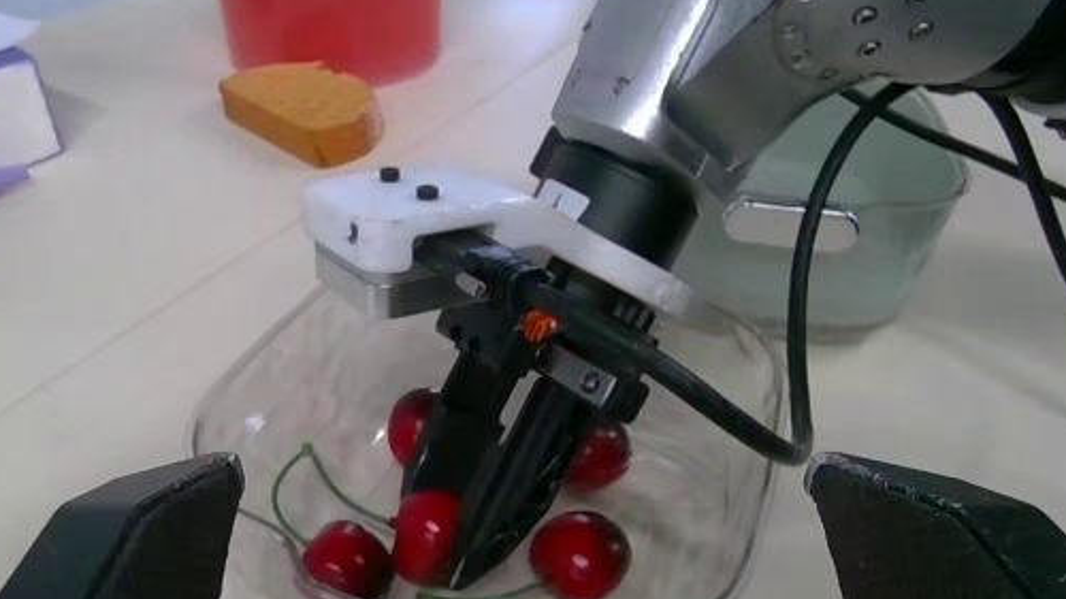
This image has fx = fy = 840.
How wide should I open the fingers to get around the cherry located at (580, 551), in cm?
3.0

